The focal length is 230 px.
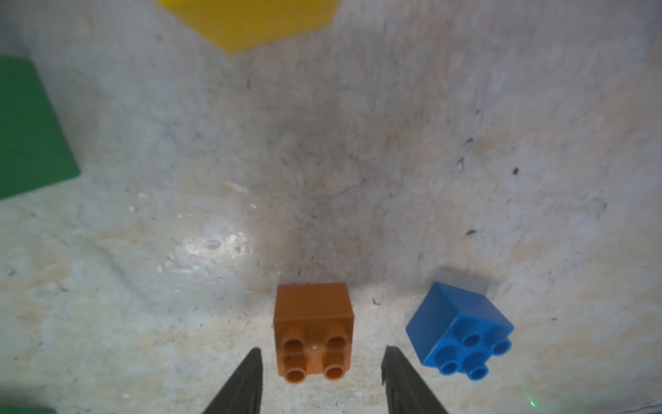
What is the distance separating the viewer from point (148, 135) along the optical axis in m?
0.076

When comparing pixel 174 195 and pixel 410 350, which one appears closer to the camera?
pixel 174 195

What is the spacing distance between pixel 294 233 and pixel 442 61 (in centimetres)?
7.6

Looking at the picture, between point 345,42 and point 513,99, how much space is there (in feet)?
0.205

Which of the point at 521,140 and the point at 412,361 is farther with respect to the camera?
the point at 412,361

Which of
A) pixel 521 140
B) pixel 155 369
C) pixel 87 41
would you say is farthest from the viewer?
pixel 155 369

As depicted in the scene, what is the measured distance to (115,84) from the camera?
0.070 metres

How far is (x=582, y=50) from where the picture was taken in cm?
7.8

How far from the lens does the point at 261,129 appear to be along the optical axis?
0.079 m

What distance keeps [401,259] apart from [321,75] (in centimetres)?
7.7

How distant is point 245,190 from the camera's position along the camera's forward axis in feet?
0.283

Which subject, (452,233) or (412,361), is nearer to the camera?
(452,233)

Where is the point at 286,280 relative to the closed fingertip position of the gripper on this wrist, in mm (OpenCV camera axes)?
(-19, -25, 9)

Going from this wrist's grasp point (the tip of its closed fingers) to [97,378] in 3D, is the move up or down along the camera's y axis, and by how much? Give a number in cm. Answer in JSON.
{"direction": "down", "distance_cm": 2.4}

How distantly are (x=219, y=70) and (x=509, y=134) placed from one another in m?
0.104

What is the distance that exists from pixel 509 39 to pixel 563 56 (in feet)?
0.071

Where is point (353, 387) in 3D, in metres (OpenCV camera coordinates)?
(0.016, 0.093, 0.139)

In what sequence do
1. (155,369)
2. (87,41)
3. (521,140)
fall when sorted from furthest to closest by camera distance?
(155,369)
(521,140)
(87,41)

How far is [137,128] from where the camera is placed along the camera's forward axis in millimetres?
75

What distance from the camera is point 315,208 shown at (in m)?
0.092

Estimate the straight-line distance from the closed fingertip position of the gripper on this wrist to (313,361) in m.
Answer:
0.007

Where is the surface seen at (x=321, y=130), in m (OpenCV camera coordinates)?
(-0.002, -0.029, 0.081)

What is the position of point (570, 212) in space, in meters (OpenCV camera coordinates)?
(0.109, -0.004, 0.103)

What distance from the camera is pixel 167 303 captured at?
10.3cm

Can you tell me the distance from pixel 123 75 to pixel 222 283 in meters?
0.075

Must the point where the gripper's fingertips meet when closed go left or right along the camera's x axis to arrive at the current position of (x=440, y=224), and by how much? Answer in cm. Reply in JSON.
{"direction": "right", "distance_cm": 4.8}

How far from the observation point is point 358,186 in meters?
0.090
